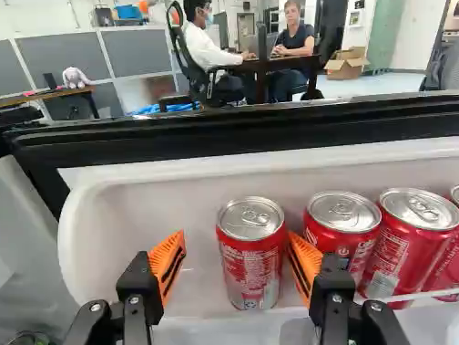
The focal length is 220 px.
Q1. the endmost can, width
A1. 2.1 in

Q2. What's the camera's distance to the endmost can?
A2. 6.5 in

